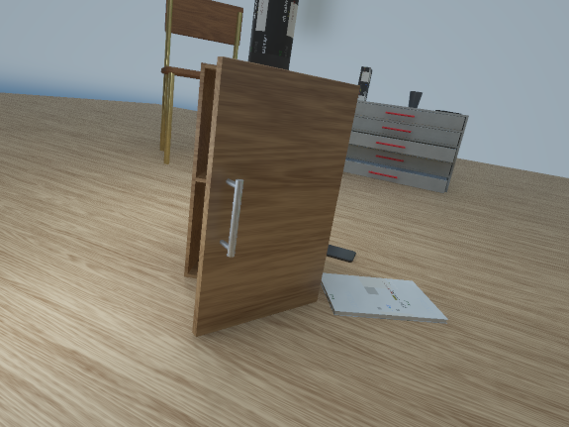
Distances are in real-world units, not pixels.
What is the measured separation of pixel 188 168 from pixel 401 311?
1.322m

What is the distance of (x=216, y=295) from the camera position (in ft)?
1.952

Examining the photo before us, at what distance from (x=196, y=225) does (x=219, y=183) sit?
0.925 feet

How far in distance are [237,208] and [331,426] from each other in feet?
1.020

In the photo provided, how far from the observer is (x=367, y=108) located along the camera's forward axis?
2.316m

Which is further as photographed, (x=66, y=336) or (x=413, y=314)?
(x=413, y=314)

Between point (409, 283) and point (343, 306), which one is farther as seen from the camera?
point (409, 283)

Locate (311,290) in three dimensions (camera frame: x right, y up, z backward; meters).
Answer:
(0.053, -0.155, -0.743)

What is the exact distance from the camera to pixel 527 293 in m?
0.984

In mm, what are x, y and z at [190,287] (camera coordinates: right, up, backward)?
(-191, -151, -745)

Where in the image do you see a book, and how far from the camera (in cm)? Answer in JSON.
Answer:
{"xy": [379, 298], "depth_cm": 80.7}

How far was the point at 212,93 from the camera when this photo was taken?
74.0cm

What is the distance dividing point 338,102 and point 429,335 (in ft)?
1.543

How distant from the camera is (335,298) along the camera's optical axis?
77.7 cm

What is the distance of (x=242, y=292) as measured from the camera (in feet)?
2.064

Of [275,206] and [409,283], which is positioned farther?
[409,283]

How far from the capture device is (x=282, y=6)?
0.709 metres

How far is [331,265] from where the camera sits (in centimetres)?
96.3
